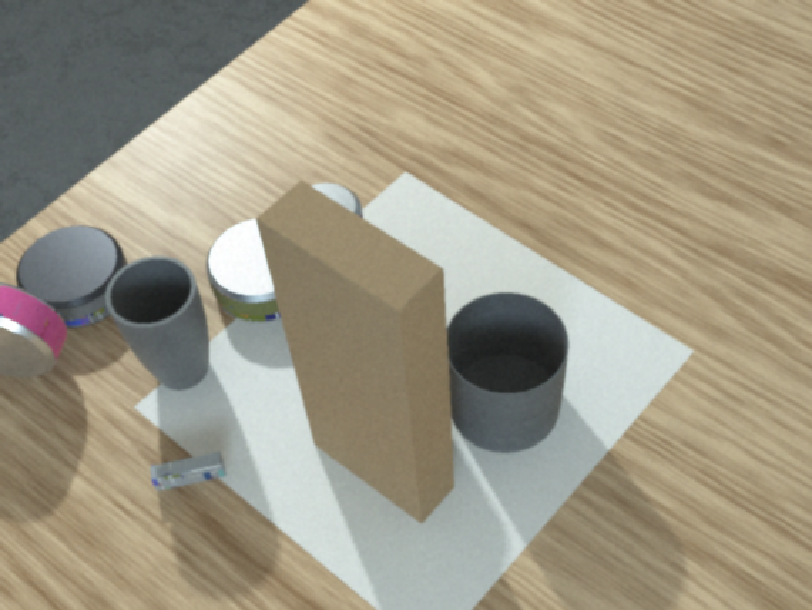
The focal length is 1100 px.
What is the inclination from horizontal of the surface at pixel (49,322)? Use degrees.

70

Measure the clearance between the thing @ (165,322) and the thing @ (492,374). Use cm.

17.8

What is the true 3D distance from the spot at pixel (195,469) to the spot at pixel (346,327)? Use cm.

22.9

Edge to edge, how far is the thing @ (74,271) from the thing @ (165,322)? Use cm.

5.4

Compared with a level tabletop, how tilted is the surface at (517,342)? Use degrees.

88

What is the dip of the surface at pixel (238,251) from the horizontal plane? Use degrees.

0

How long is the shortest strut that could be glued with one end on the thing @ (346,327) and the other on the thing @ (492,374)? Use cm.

3.5

